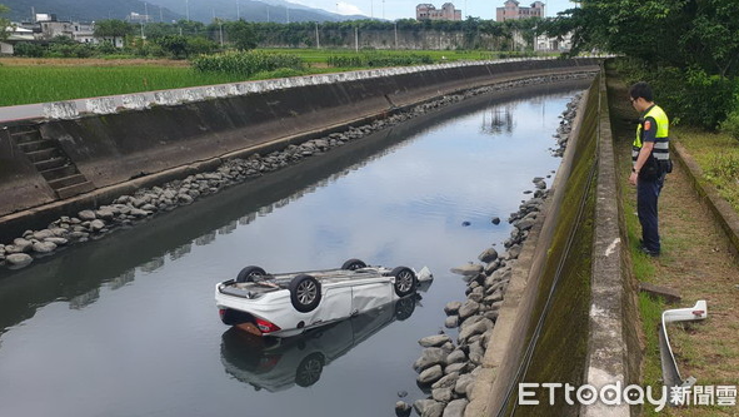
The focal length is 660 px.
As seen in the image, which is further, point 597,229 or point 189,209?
point 189,209

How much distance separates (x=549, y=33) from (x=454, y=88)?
68.0 feet

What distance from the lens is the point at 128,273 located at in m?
12.8

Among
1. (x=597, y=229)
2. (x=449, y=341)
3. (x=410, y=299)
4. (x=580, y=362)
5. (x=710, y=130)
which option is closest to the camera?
(x=580, y=362)

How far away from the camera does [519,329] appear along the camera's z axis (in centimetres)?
735

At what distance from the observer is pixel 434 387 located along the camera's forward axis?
763 centimetres

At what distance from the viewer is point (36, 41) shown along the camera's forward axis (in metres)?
63.0

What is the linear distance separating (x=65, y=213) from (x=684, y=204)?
1227cm

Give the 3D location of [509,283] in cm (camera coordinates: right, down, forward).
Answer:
(205, 110, 970)

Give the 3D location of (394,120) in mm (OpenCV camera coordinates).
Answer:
(1269, -4443, 33649)

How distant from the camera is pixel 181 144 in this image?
1973 centimetres

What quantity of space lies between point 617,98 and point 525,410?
74.0ft

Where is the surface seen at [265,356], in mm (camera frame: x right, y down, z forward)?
(-1428, 2030, 9131)

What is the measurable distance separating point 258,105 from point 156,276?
12.6 metres

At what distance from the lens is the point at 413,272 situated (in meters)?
10.8

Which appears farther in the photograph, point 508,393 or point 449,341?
point 449,341

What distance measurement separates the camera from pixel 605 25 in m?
19.5

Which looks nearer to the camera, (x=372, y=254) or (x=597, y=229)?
(x=597, y=229)

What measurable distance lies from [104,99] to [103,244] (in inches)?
212

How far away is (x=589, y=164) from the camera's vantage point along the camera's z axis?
10.4 meters

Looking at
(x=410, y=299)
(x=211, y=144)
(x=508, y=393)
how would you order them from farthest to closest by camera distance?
(x=211, y=144) > (x=410, y=299) > (x=508, y=393)

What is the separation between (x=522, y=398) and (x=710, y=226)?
18.1ft

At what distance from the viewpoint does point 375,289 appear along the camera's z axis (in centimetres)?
1015
